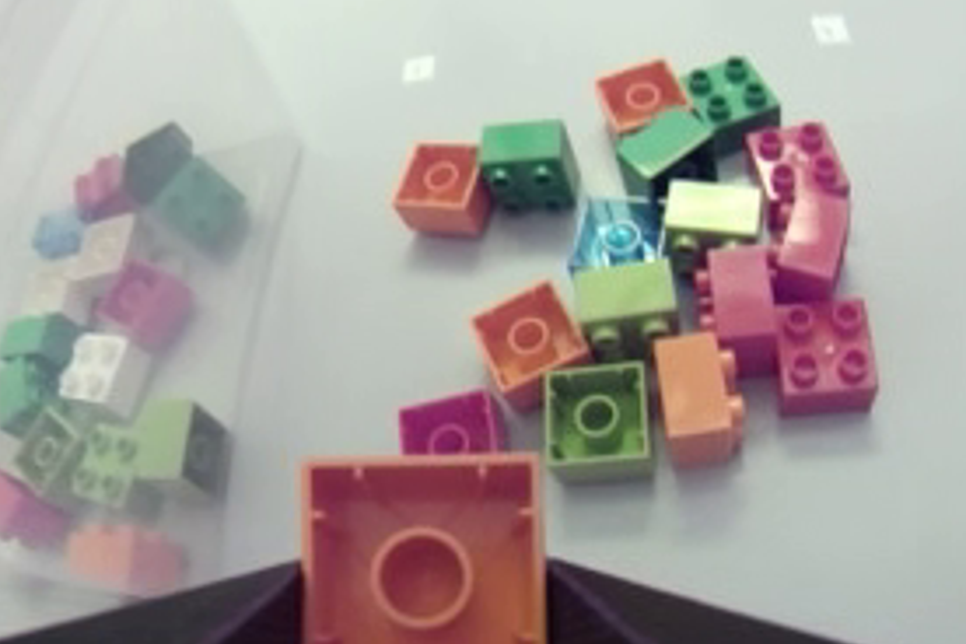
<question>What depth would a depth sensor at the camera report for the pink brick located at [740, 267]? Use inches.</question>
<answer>9</answer>
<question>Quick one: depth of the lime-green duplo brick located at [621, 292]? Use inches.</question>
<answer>10</answer>
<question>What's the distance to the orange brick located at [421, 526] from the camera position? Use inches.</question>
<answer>4</answer>
